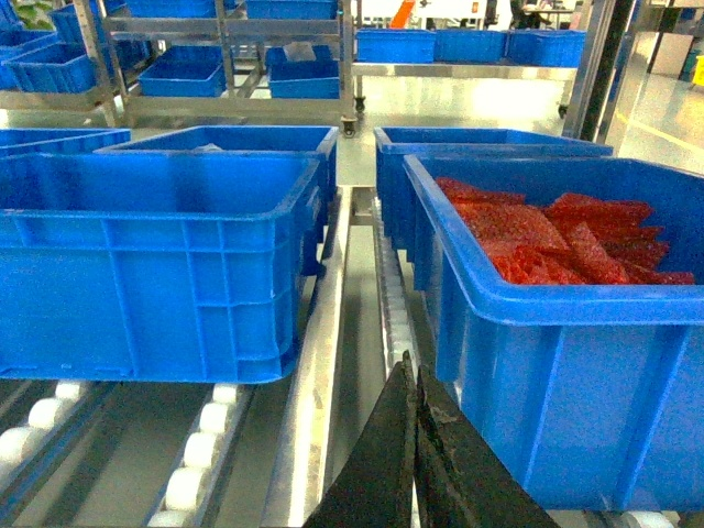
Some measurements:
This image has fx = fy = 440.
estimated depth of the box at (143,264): 14.3 in.
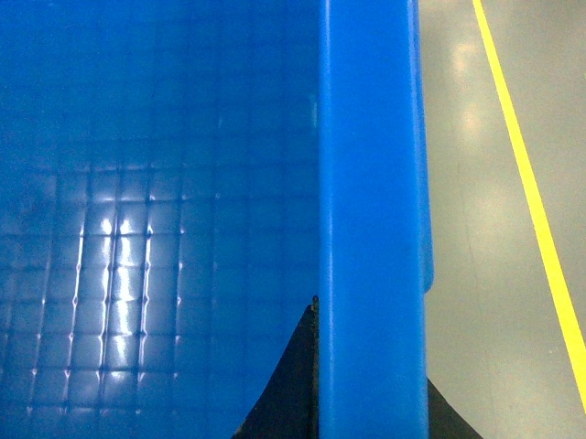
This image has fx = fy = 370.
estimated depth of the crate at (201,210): 8.9 in.
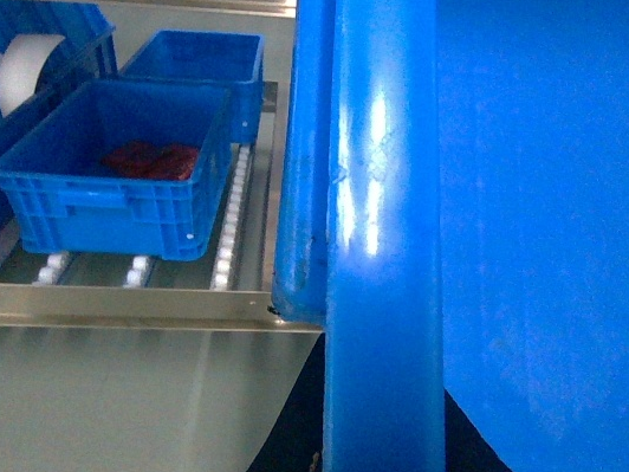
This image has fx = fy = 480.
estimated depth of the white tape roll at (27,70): 40.6 in.
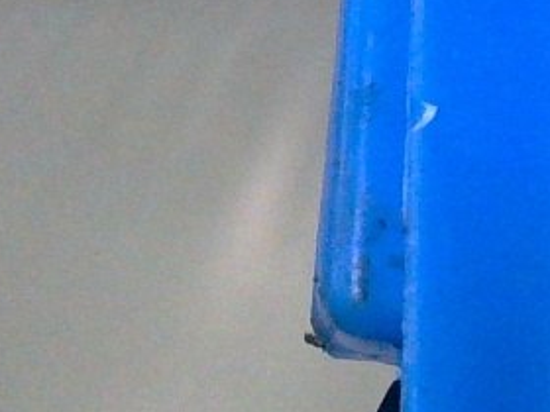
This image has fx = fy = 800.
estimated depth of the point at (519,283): 2.5 in.
